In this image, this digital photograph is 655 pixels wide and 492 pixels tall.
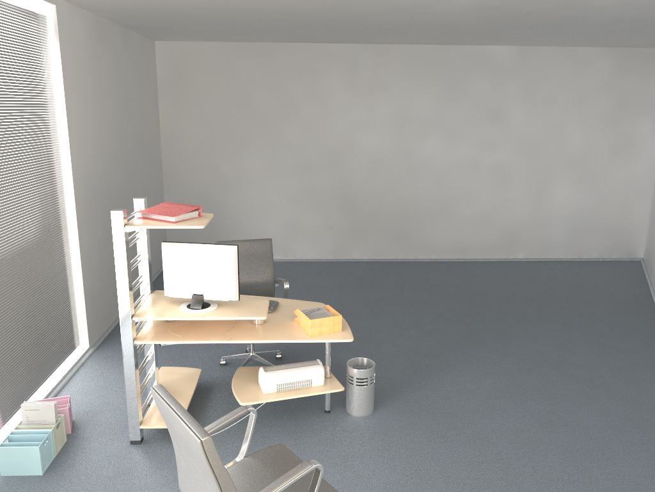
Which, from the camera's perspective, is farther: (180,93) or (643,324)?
(180,93)

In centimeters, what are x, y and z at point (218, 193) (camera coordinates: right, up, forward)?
(-153, 73, 795)

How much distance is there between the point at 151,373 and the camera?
4.14 metres

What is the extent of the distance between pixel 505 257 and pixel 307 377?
5.30 m

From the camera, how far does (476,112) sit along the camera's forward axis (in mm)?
7831

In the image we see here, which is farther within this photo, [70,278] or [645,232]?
[645,232]

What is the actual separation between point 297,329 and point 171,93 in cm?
499

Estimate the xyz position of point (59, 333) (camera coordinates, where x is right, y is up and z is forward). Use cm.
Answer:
(-220, -72, 465)

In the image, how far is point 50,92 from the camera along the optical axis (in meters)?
4.51

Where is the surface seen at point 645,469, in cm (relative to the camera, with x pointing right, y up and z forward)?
(198, -139, 354)

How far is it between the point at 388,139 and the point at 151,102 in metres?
3.18

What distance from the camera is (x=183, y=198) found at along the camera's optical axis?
313 inches

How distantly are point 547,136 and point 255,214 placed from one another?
4.26 m

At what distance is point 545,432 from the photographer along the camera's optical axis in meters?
3.93

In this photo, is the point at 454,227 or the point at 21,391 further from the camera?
the point at 454,227

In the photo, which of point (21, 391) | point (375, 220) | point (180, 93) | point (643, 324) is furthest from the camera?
point (375, 220)

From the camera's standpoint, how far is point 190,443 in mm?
2121

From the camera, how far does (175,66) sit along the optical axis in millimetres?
7521

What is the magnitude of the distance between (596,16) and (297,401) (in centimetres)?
428

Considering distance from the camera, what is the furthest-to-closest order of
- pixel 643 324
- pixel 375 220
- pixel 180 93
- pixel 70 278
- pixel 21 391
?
pixel 375 220
pixel 180 93
pixel 643 324
pixel 70 278
pixel 21 391

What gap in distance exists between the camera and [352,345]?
533 centimetres

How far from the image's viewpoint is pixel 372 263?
8126 mm

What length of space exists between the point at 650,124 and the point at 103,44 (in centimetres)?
715
